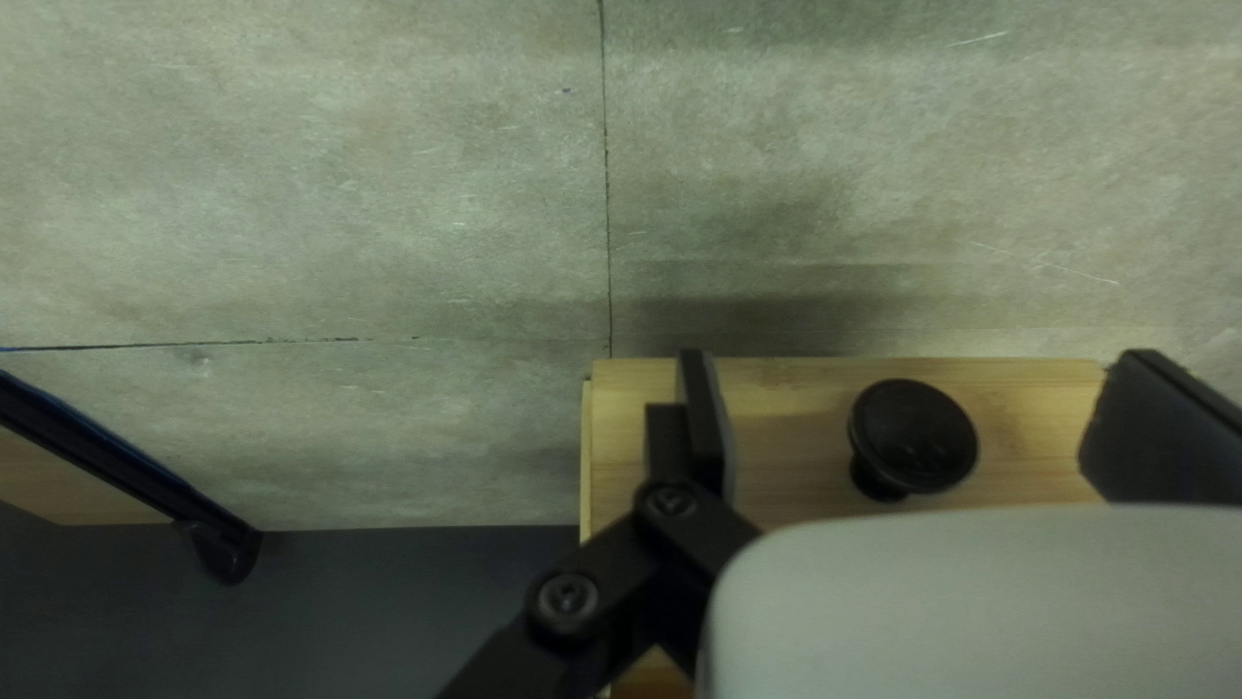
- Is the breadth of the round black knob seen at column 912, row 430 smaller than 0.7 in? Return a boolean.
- false
